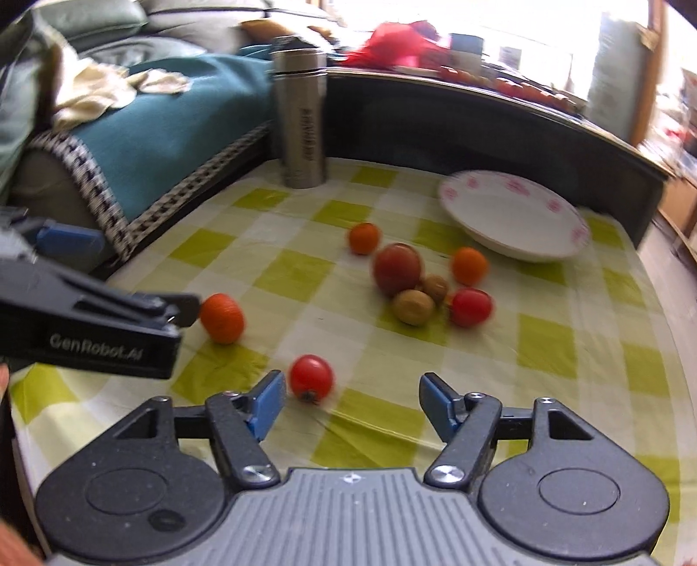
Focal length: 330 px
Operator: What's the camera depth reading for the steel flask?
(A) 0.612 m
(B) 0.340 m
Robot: B
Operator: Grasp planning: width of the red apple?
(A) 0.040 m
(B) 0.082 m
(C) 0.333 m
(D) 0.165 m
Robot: A
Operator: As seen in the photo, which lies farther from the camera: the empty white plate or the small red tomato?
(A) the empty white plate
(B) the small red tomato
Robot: A
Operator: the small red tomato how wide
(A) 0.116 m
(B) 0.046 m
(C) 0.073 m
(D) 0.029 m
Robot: D
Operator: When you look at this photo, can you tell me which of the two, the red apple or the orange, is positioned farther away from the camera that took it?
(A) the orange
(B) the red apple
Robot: B
